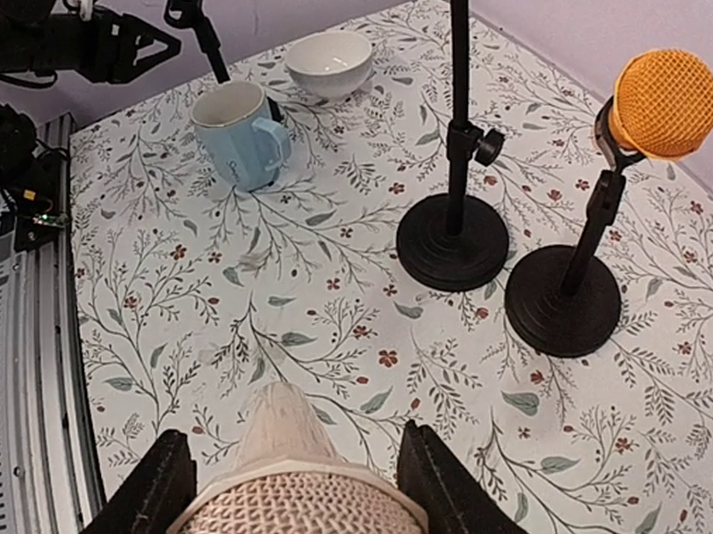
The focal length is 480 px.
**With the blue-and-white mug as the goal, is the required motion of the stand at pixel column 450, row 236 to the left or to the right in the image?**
Left.

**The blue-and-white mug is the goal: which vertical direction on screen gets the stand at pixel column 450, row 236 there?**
Up.

